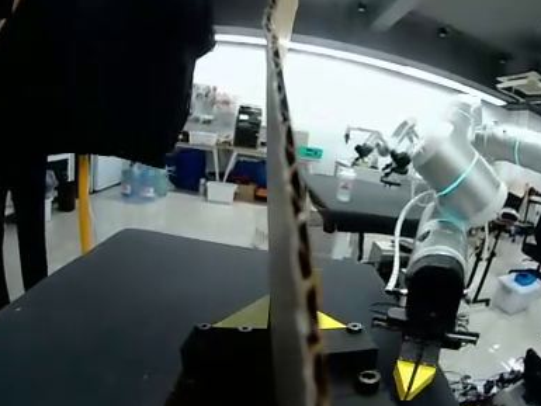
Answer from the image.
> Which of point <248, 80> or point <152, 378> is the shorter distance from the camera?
Point <152, 378>.
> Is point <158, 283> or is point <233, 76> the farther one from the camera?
Point <233, 76>.
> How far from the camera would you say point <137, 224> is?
281.6 cm.
